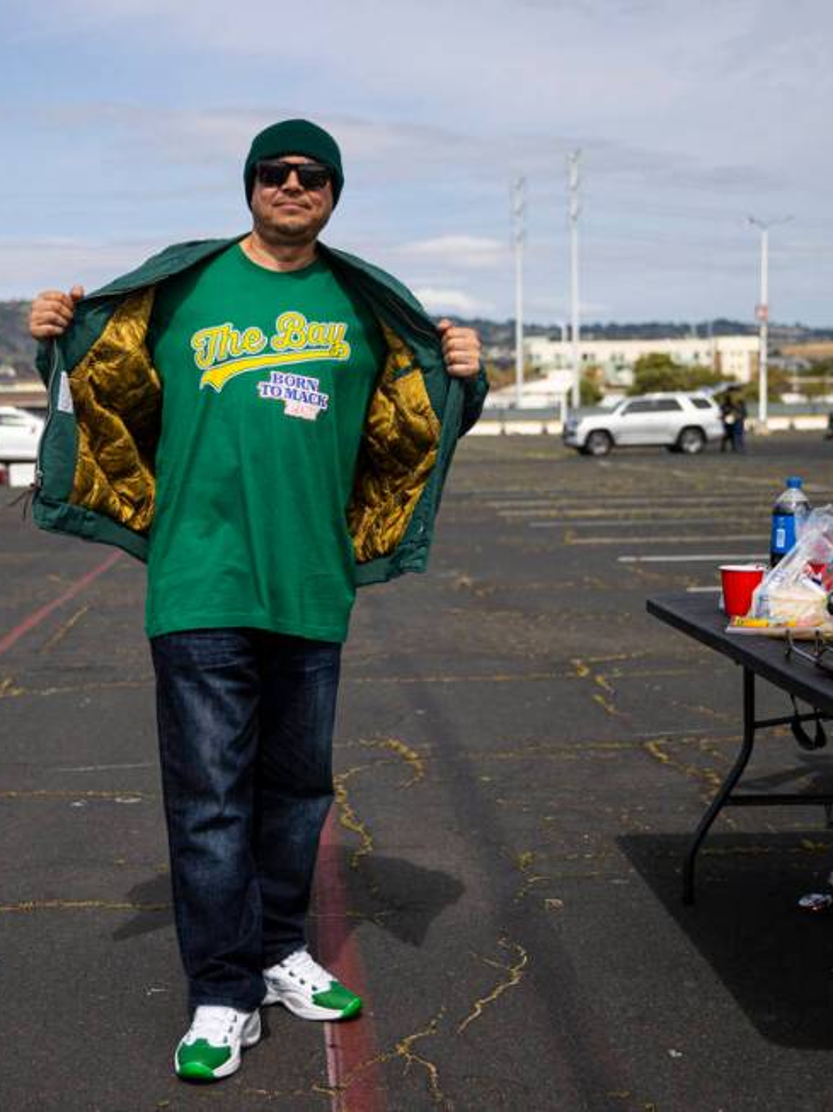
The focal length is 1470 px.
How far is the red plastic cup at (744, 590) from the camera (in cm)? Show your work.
Edges: (742, 564), (742, 616)
Real span ≈ 15.3 cm
Span in pixels = 616 - 564 = 52 px
Depth = focal length · real span / span in pixels = 1470 · 15.3 / 52 = 432.5 cm
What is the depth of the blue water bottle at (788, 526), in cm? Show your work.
Edges: (802, 480), (768, 563)
Real span ≈ 27.3 cm
Span in pixels = √((802 - 768)² + (563 - 480)²) = 90 px
Depth = focal length · real span / span in pixels = 1470 · 27.3 / 90 = 445.9 cm
